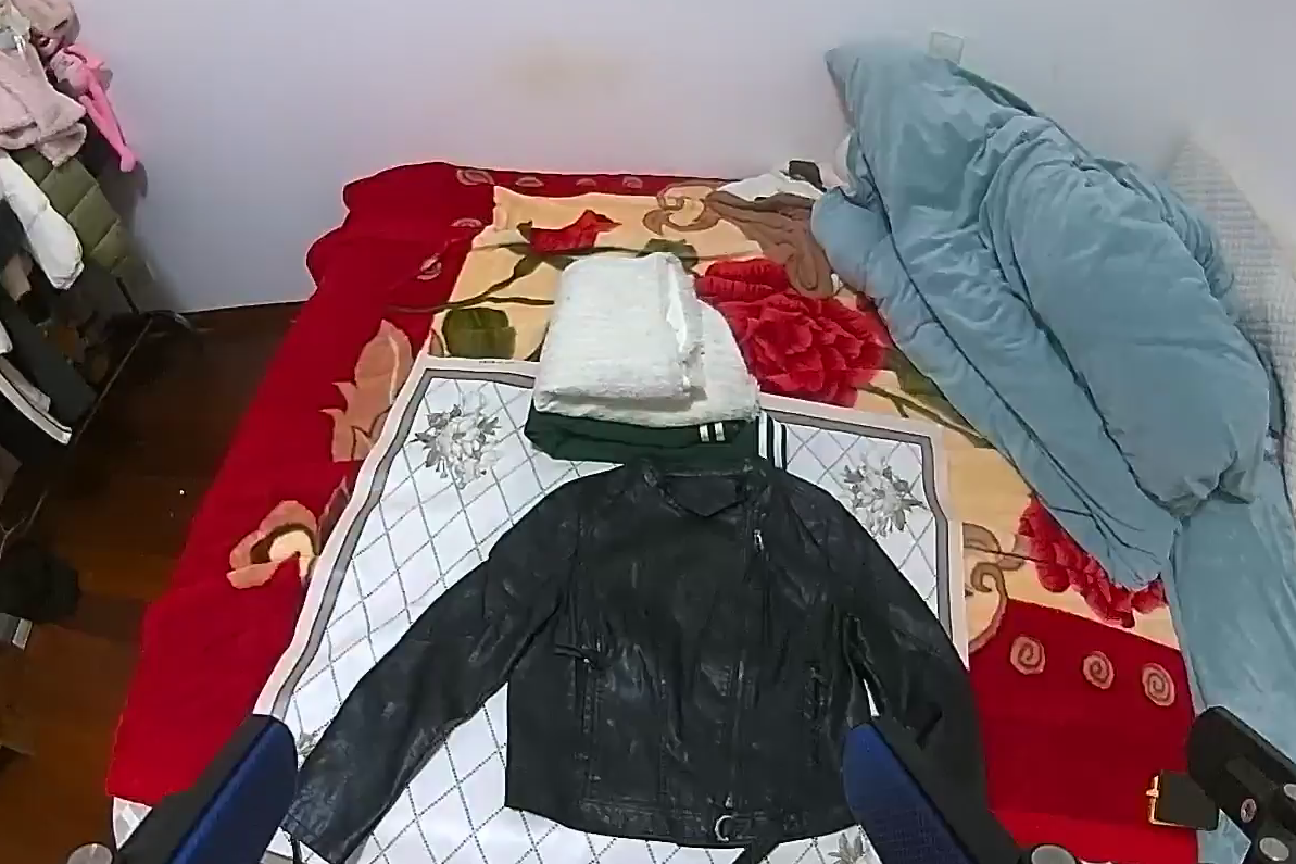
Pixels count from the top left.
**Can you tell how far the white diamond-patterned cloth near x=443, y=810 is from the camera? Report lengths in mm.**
689 mm

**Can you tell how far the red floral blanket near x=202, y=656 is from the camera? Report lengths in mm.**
788 mm

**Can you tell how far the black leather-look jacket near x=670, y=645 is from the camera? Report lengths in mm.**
791 mm

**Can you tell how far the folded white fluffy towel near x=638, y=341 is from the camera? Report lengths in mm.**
876 mm

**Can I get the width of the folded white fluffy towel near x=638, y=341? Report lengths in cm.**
26.7 cm

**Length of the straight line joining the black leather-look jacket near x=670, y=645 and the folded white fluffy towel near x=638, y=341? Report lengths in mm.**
397 mm

